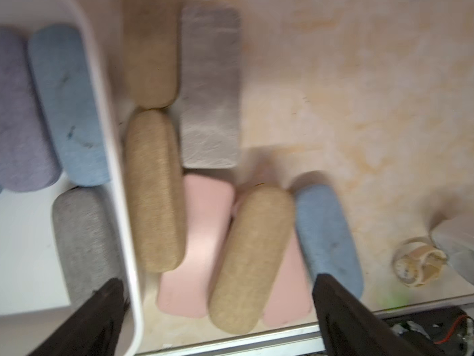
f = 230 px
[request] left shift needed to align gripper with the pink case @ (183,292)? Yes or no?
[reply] Yes.
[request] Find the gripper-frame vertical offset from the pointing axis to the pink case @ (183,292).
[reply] Down by 159 mm.
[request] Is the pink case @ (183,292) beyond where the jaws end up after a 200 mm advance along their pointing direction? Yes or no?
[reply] No.
